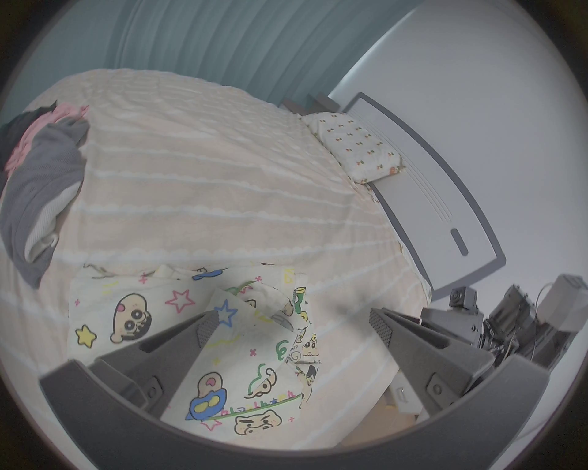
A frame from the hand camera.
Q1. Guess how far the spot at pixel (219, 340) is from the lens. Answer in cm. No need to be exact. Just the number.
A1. 12

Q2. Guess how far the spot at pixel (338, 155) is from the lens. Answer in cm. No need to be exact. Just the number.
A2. 80

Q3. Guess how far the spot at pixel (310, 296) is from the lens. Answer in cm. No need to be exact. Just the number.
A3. 27

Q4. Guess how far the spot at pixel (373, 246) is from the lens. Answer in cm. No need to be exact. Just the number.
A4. 51

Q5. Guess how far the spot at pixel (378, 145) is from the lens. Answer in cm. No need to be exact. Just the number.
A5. 82

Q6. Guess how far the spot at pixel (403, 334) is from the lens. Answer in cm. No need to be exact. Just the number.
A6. 6

